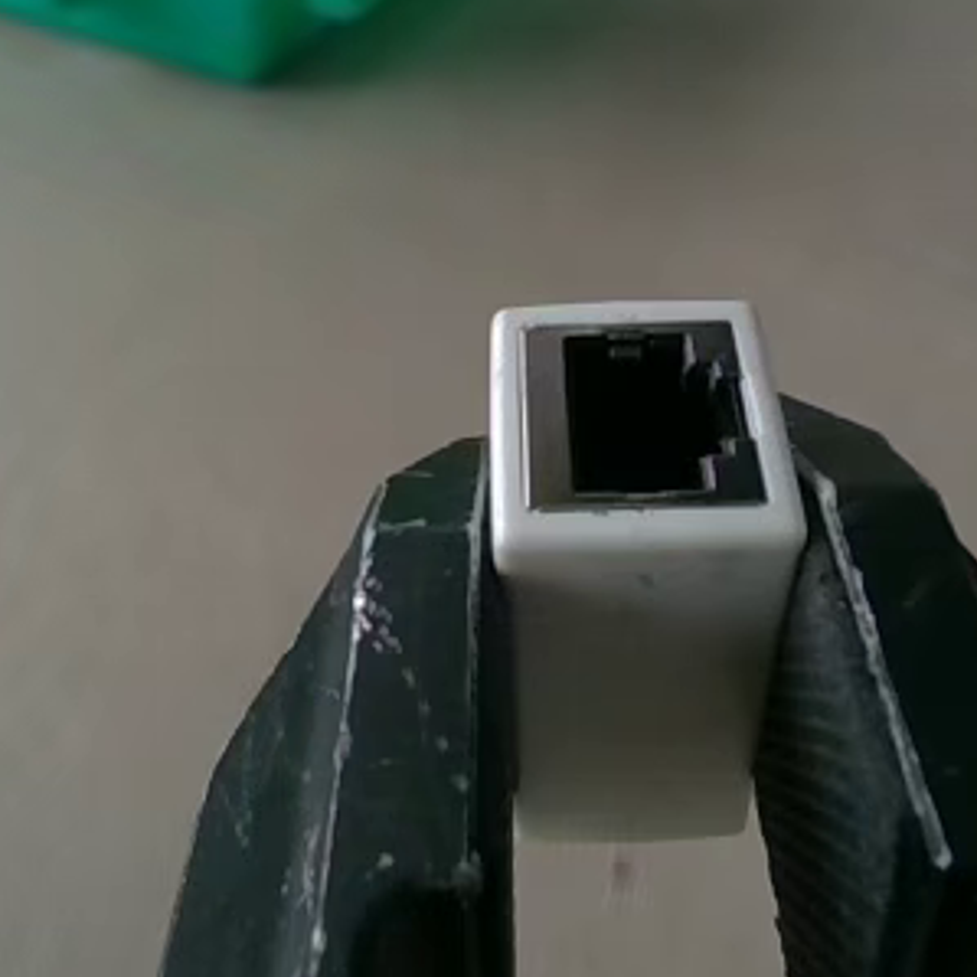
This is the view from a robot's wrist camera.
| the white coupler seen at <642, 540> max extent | 36 mm. |
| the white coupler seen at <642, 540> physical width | 17 mm. |
